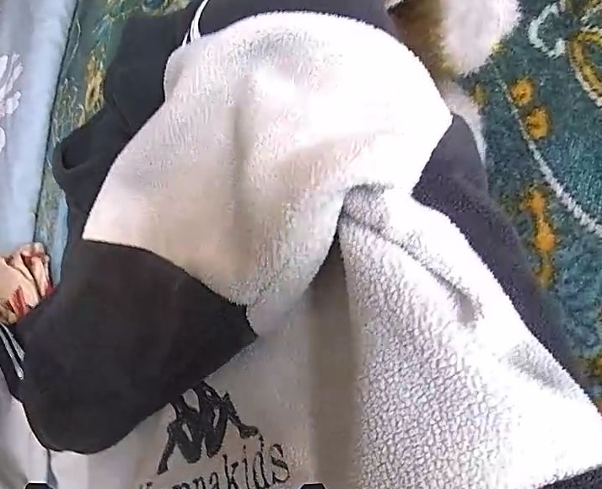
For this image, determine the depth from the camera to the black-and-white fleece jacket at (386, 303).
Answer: It's 5.3 in away.
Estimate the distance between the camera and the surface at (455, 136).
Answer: 5.6 in or so.
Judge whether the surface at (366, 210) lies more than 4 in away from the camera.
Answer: Yes
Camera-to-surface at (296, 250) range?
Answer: Roughly 6.1 in from the viewpoint.
